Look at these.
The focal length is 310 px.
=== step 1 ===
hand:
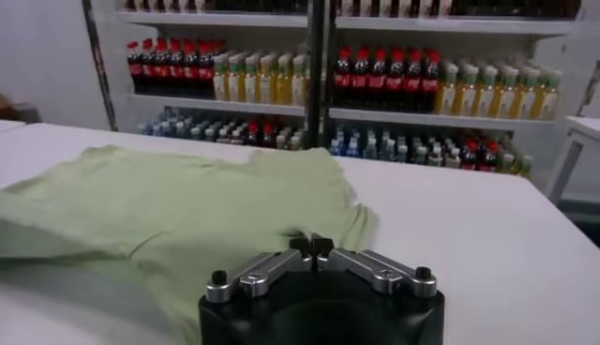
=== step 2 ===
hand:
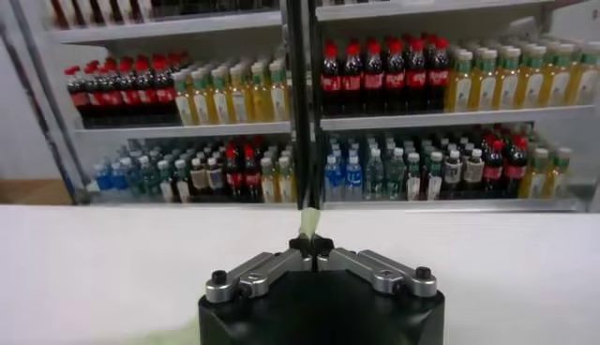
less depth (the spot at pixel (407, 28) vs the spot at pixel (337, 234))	the spot at pixel (337, 234)
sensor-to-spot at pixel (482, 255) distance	0.33 m
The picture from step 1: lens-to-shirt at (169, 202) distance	0.46 m
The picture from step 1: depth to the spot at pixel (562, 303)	0.33 m
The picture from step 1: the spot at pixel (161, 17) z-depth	1.32 m
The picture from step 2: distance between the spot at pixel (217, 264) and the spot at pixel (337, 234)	0.14 m
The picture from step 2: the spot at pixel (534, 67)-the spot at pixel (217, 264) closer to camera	the spot at pixel (217, 264)
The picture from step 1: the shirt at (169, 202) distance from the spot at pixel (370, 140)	1.05 m
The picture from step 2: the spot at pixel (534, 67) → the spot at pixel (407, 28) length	0.47 m
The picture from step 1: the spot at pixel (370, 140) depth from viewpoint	1.37 m
